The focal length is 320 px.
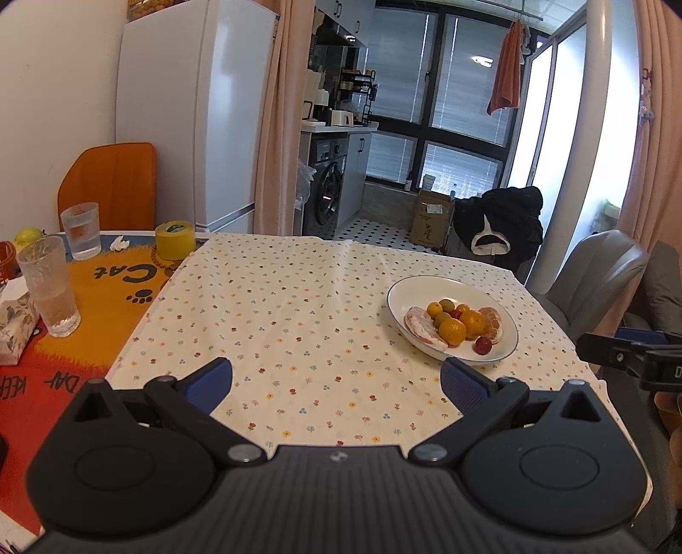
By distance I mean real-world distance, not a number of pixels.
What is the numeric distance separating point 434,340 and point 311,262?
0.282 m

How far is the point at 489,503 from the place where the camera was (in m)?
0.042

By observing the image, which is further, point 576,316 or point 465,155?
point 465,155

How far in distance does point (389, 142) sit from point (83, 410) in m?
3.104

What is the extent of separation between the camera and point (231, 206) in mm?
1163

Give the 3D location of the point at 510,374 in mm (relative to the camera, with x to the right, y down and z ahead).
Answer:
(248, 128, 393)

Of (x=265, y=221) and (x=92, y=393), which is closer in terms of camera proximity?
(x=92, y=393)

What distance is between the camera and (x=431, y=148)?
2.676 meters

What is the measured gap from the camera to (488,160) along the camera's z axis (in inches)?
99.16

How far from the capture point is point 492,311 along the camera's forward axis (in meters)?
0.458

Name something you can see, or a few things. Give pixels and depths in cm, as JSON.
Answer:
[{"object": "flowery cloth", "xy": [276, 324], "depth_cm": 42.3}]

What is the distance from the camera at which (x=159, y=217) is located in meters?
1.055

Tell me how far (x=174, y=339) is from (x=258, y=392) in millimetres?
137

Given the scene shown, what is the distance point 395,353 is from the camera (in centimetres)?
40.8

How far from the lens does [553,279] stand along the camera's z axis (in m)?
1.248

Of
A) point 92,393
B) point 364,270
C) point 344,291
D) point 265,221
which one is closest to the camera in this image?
point 92,393

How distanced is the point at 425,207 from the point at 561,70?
1.616 meters

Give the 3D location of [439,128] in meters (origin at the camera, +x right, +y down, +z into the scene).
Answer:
(0.926, -1.422, 2.536)
